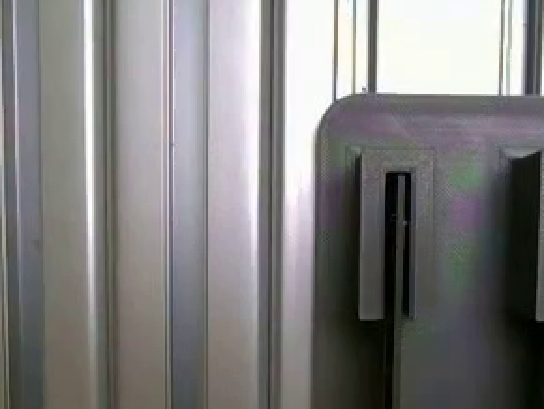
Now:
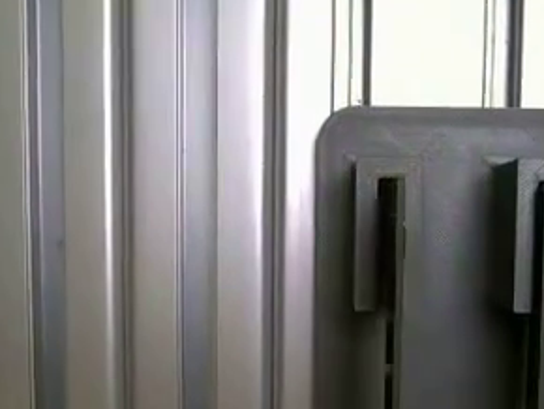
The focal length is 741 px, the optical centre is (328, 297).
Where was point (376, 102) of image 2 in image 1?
[382, 89]
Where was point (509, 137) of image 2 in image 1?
[530, 128]
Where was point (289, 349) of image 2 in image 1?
[287, 359]
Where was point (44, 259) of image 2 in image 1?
[19, 260]
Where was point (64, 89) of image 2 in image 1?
[42, 73]
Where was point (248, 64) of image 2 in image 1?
[243, 47]
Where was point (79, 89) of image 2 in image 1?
[58, 73]
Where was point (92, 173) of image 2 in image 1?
[72, 166]
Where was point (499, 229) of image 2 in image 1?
[519, 228]
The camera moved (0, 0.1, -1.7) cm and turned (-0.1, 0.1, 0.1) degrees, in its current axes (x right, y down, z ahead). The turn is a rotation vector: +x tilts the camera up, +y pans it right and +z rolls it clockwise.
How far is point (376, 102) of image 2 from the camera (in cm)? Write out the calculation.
In image 1: (382, 89)
Lens distortion: small
With the camera's turn undone = (382, 89) rotated by (0.1, -0.1, -0.1) degrees = (380, 88)
Parallax in y = 88 - 102 = -14 px
Pixels from centre = 88 - 297 = -209 px
Depth = (focal length * move down - pixels from centre * move ahead) / parallax = (741 * 0.1 - (-209) * (-1.7)) / (-14) = (74.1 - 355.3) / (-14) = -281.2 / (-14) = 20.1 cm
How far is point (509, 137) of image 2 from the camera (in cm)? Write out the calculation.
In image 1: (530, 128)
Lens distortion: small
With the camera's turn undone = (530, 128) rotated by (0.1, -0.1, -0.1) degrees = (528, 126)
Parallax in x = 528 - 509 = 19 px
Pixels from centre = 528 - 328 = 200 px
Depth = (focal length * move right - pixels from centre * move ahead) / parallax = (741 * 0 - 200 * (-1.7)) / 19 = (0 - (-340)) / 19 = 340 / 19 = 17.9 cm
